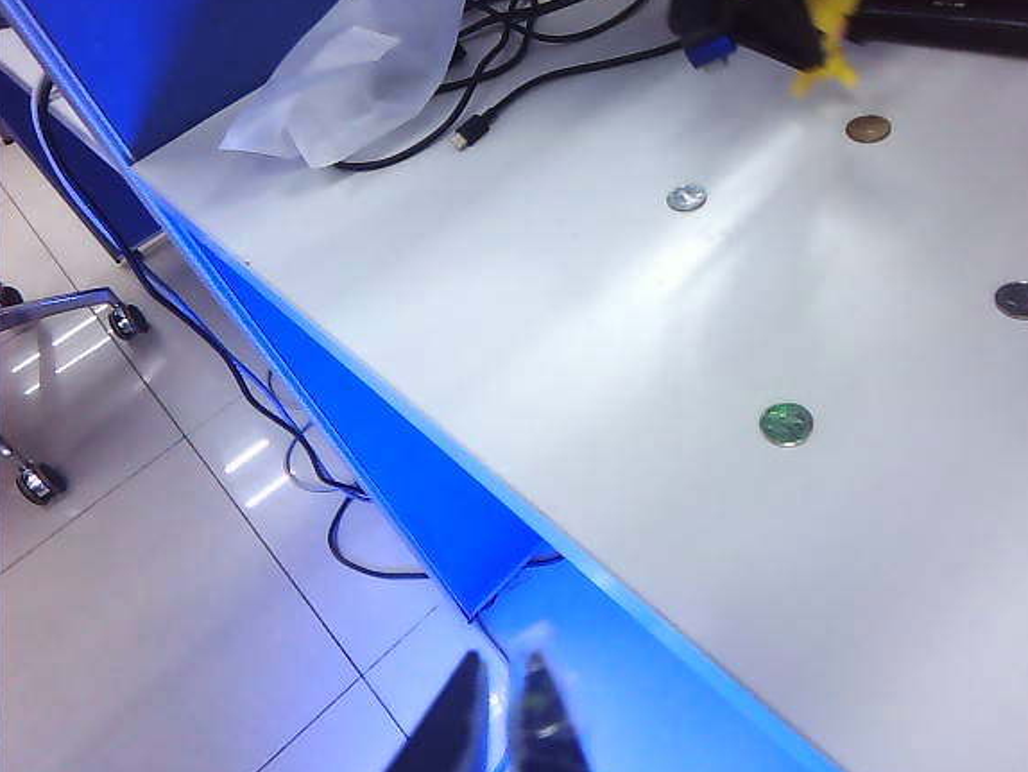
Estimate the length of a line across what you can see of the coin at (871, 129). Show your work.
Actual span ≈ 2.0 cm
Edges: (846, 129), (890, 129)
Apparent span = 890 − 846 = 44 px
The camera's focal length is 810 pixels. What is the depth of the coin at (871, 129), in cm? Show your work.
Depth = focal length × actual span ÷ apparent span = 810 × 2.0 ÷ 44 = 36.8 cm
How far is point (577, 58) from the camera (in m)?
0.501
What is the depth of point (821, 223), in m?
0.360
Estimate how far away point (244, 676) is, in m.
1.096
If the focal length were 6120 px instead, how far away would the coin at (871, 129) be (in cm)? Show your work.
Depth = focal length × actual span ÷ apparent span = 6120 × 2.0 ÷ 44 = 278.2 cm
